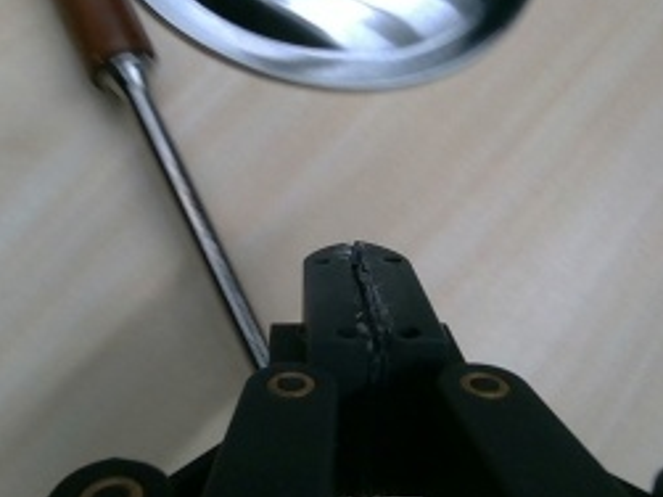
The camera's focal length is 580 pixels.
### Determine whether pixel (585, 128) is positioned farther from the camera than pixel (151, 38). True or false?
True.

### With pixel (120, 437) as zero, what's the depth of pixel (495, 9), in centimeters?
5.1 cm.

### Given 39 cm, is pixel (608, 321) nearer the camera than that? True or false?
True.

### Can you tell how far pixel (254, 239) is from the camera, in centimeters?
14.6 cm.

### Let me know the depth of pixel (114, 307). In centimeters, please.
13.4 cm.

### How far off is pixel (608, 321) from pixel (585, 128), in centimeters?
5.9 cm.

